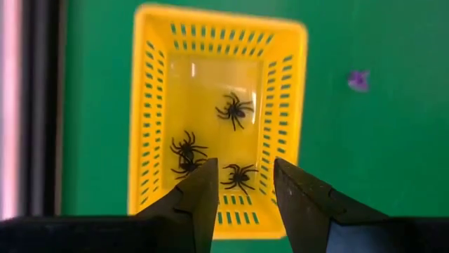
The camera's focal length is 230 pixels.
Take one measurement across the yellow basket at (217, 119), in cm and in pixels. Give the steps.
Real span ≈ 11.6 cm
Edge pixels: (130, 118), (300, 132)
Span in the image = √((300 − 130)² + (132 − 118)²) = 171 px
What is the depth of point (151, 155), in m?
0.17
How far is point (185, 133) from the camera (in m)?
0.20
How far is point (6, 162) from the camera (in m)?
0.18
